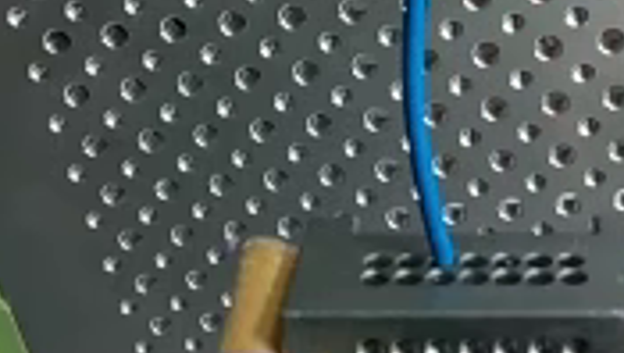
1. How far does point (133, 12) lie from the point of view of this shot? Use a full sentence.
The distance from the camera to point (133, 12) comes out to 0.355 metres.
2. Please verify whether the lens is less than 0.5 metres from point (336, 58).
yes
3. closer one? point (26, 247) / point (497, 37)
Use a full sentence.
Between point (26, 247) and point (497, 37), the one more in the foreground is point (497, 37).
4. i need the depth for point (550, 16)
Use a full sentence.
Seen from the camera, point (550, 16) lies at a depth of 0.327 metres.
